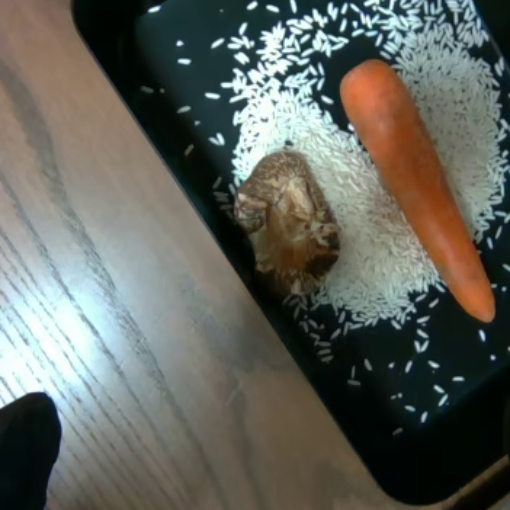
**Question:** With pixel x increasing to the right, is the image centre's x minus the carrot's x-coordinate negative or positive?
**Answer:** Negative

**Question:** Measured horizontally, which side edge of the photo is a longer distance from the carrot: right or left?
**Answer:** Left

